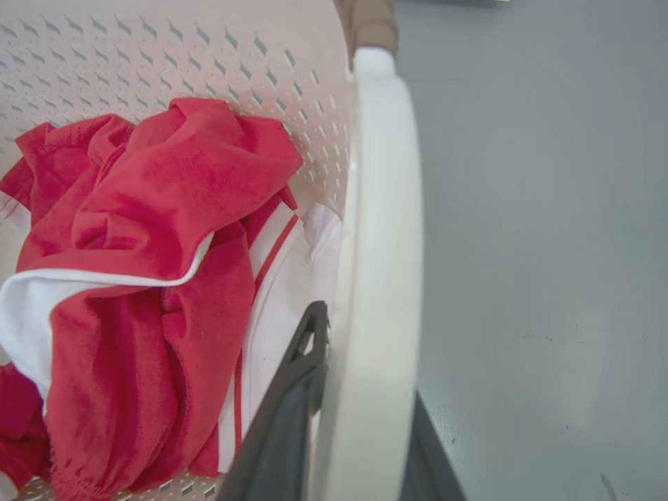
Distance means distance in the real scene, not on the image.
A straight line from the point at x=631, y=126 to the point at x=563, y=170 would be 7.8 cm long.
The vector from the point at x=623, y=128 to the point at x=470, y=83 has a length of 14.0 cm.
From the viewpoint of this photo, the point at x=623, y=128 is 30.0 cm away.
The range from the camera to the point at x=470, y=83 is 30.4 cm.
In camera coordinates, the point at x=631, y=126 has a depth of 30.0 cm.
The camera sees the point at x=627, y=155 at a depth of 29.5 cm.
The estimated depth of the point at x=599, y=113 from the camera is 30.3 cm.
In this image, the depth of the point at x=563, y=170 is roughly 29.3 cm.
